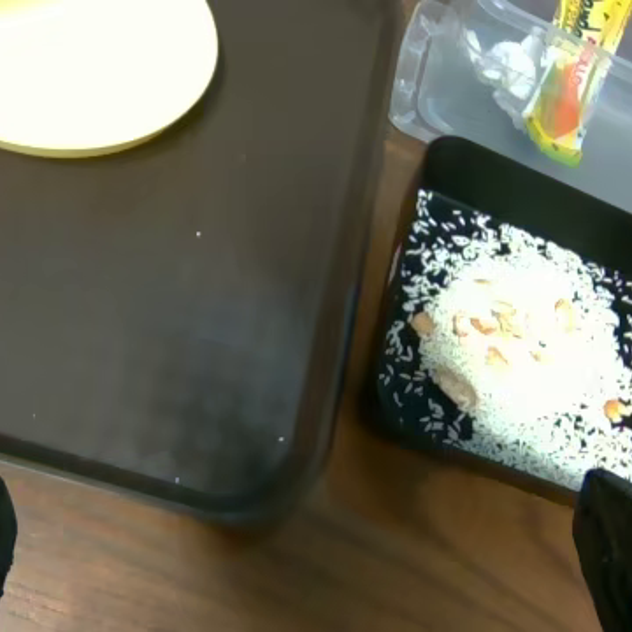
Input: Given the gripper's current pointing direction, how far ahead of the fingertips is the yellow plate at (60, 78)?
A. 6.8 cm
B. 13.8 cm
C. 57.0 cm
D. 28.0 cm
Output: D.
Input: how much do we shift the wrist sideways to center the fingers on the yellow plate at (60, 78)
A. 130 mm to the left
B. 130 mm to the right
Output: A.
